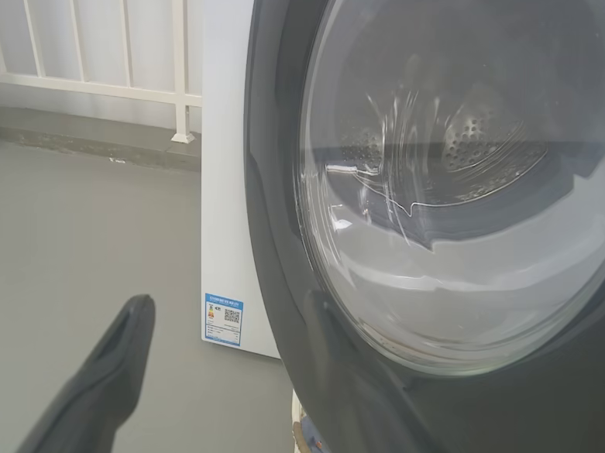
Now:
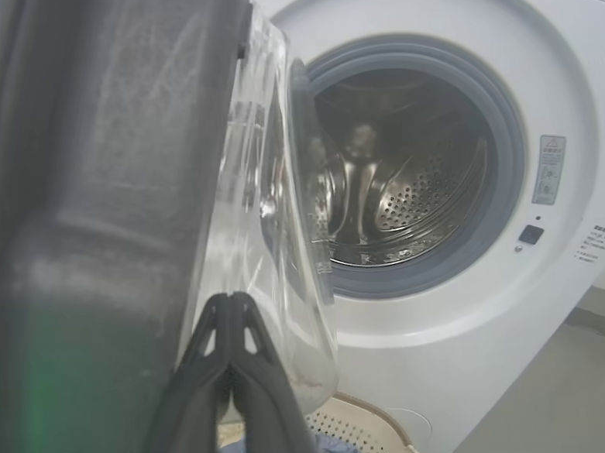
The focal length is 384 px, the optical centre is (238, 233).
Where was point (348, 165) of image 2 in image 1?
[412, 98]
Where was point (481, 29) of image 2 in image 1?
out of view
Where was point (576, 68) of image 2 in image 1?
out of view
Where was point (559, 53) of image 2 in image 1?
out of view
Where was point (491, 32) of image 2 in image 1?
out of view
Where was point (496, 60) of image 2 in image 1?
out of view
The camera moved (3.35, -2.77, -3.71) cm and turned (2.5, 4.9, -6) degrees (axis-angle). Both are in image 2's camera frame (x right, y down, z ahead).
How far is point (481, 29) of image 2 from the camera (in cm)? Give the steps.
In image 1: out of view, so can't triangulate
Estimated depth ~ 36.8 cm
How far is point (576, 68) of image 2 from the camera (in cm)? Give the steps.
In image 1: out of view, so can't triangulate
Estimated depth ~ 35.7 cm
